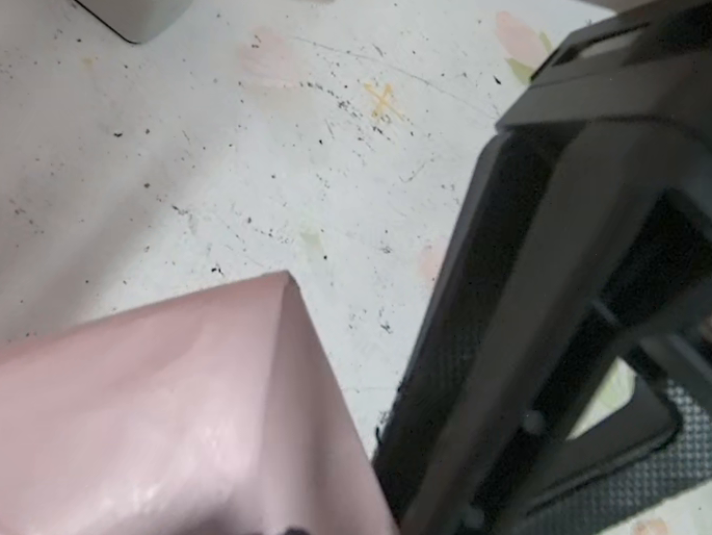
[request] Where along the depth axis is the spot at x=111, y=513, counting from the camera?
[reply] 9.2 cm.
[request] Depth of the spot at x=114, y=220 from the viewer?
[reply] 24.9 cm.
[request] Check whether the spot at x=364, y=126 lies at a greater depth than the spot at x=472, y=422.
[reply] Yes.
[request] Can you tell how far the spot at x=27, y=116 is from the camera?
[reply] 24.3 cm.
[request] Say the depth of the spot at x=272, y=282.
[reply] 11.6 cm.
